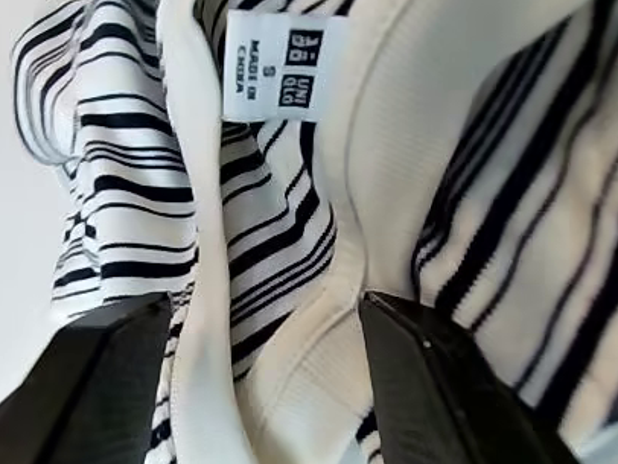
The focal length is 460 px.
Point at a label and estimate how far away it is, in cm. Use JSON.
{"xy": [279, 64], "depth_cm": 10.8}
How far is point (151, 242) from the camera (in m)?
0.129
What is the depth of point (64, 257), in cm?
14.9
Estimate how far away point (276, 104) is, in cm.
11.5
